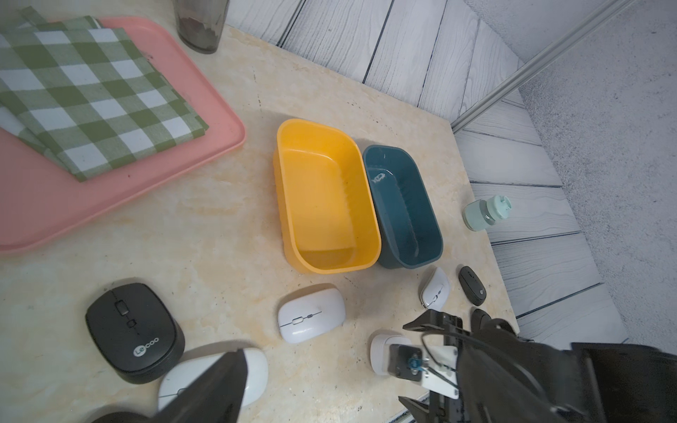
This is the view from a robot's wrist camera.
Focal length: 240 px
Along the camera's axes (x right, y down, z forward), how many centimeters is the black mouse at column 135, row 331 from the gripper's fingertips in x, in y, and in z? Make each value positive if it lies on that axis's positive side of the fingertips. -21.1, 5.2, 14.1
